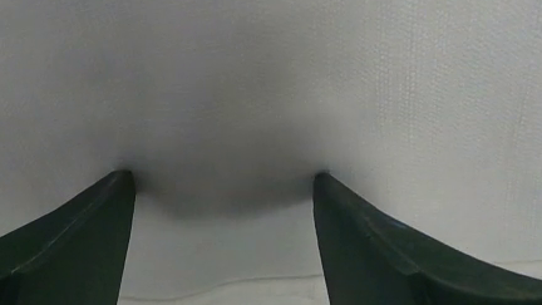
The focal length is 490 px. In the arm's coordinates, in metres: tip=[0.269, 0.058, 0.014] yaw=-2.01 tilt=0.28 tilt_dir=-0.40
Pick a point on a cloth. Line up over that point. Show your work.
Cloth: pixel (228, 9)
Where the gripper would land: (221, 180)
Offset right in the picture ≈ 0.002 m
Offset up in the picture ≈ 0.055 m
Picture right, in the arm's axes = (cos(yaw), sin(yaw)) = (cos(-2.01), sin(-2.01)) = (-0.425, -0.905)
Picture up, in the arm's axes = (-sin(yaw), cos(yaw)) = (0.905, -0.425)
Move = offset right × picture right + offset up × picture up = 0.002 × (-0.425, -0.905) + 0.055 × (0.905, -0.425) = (0.049, -0.025) m
New position = tip + move = (0.269, 0.058) + (0.049, -0.025) = (0.318, 0.033) m
Distance to move = √(0.049² + (-0.025)²) = 0.055 m
Lined up already (within 0.02 m)? 0.055 ≥ 0.02, so no
